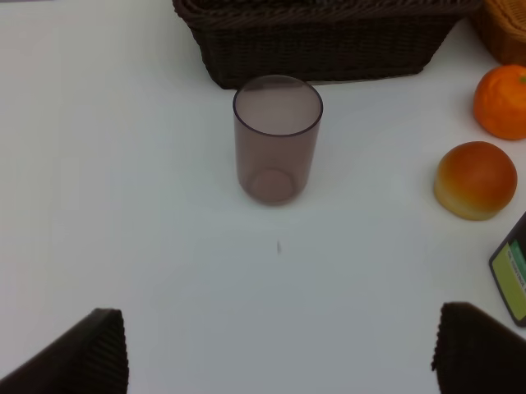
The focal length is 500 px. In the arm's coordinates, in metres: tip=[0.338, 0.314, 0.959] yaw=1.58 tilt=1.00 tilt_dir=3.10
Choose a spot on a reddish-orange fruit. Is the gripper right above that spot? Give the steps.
Reddish-orange fruit: at (502, 103)
Where the gripper would land: below the picture
Gap right in the picture ≈ 0.236 m
Gap up in the picture ≈ 0.292 m
Picture right, in the arm's axes = (cos(yaw), sin(yaw)) = (cos(1.58), sin(1.58)) = (-0.009, 1.000)
Picture up, in the arm's axes = (-sin(yaw), cos(yaw)) = (-1.000, -0.009)
Move = gap right × picture right + gap up × picture up = 0.236 × (-0.009, 1.000) + 0.292 × (-1.000, -0.009) = (-0.294, 0.233) m
Target = tip + move = (0.338, 0.314) + (-0.294, 0.233) = (0.044, 0.547) m
Length of the move = √((-0.294)² + 0.233²) = 0.375 m
Lined up (within 0.02 m)? 0.375 ≥ 0.02, so no
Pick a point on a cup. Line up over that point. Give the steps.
Cup: at (277, 138)
Where the gripper would land: below the picture
Gap right in the picture ≈ 0.017 m
Gap up in the picture ≈ 0.190 m
Picture right, in the arm's axes = (cos(yaw), sin(yaw)) = (cos(1.58), sin(1.58)) = (-0.009, 1.000)
Picture up, in the arm's axes = (-sin(yaw), cos(yaw)) = (-1.000, -0.009)
Move = gap right × picture right + gap up × picture up = 0.017 × (-0.009, 1.000) + 0.190 × (-1.000, -0.009) = (-0.190, 0.015) m
Target = tip + move = (0.338, 0.314) + (-0.190, 0.015) = (0.148, 0.329) m
Length of the move = √((-0.190)² + 0.015²) = 0.191 m
Lined up before the move (within 0.02 m)? 0.191 ≥ 0.02, so no
